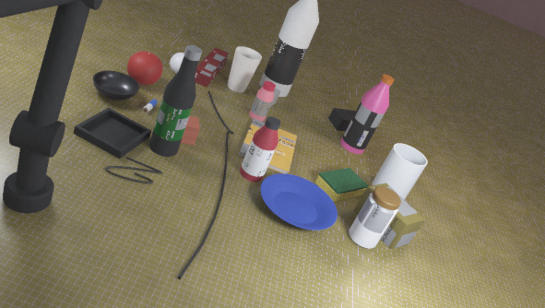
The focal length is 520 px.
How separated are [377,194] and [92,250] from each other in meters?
0.516

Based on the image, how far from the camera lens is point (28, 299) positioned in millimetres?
686

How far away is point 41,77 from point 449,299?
81.7 cm

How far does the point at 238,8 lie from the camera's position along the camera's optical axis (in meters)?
1.964

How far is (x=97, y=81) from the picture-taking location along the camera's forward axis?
1148 mm

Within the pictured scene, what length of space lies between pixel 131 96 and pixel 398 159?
0.614 m

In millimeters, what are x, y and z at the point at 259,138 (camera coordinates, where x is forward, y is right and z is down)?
(1031, -26, -31)

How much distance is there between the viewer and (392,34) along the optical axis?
2.474 m

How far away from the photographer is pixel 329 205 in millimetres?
1079

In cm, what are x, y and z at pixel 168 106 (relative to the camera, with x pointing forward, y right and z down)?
(98.2, -19.9, -9.1)

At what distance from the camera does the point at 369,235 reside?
1.011 m

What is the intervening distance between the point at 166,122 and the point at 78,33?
308 millimetres

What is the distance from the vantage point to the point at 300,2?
134.0cm

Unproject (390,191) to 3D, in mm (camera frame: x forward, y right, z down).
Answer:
(1010, 230, 72)

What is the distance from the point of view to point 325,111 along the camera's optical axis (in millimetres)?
1493

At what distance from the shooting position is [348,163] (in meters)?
1.288

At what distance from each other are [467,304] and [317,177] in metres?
0.391
